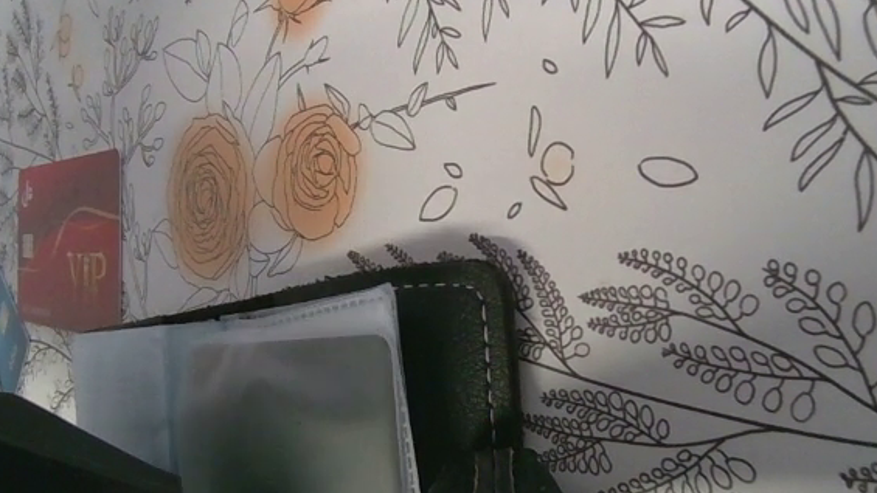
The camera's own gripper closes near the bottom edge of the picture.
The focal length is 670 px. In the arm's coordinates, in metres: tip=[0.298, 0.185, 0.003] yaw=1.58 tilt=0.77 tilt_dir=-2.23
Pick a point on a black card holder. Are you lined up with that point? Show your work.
Black card holder: at (452, 292)
Where the gripper would land if lowered vertically: (518, 481)
Offset right in the image: about -0.009 m
Offset up in the image: about 0.028 m
Image right, in the arm's axes = (cos(yaw), sin(yaw)) = (cos(1.58), sin(1.58)) = (-0.009, 1.000)
Image up, in the arm's axes = (-sin(yaw), cos(yaw)) = (-1.000, -0.009)
Move = offset right * image right + offset up * image up = -0.009 * (-0.009, 1.000) + 0.028 * (-1.000, -0.009) = (-0.028, -0.009) m
New position = tip + move = (0.298, 0.185) + (-0.028, -0.009) = (0.270, 0.176) m
Distance to move = sqrt((-0.028)^2 + (-0.009)^2) = 0.029 m
Lined up (within 0.02 m)? 0.029 >= 0.02, so no
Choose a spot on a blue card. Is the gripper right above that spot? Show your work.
Blue card: at (5, 329)
Where the gripper would land if lowered vertically: (518, 481)
Offset right in the image: about -0.237 m
Offset up in the image: about 0.008 m
Image right, in the arm's axes = (cos(yaw), sin(yaw)) = (cos(1.58), sin(1.58)) = (-0.009, 1.000)
Image up, in the arm's axes = (-sin(yaw), cos(yaw)) = (-1.000, -0.009)
Move = offset right * image right + offset up * image up = -0.237 * (-0.009, 1.000) + 0.008 * (-1.000, -0.009) = (-0.006, -0.237) m
New position = tip + move = (0.298, 0.185) + (-0.006, -0.237) = (0.292, -0.052) m
Distance to move = sqrt((-0.006)^2 + (-0.237)^2) = 0.237 m
Lined up (within 0.02 m)? 0.237 >= 0.02, so no
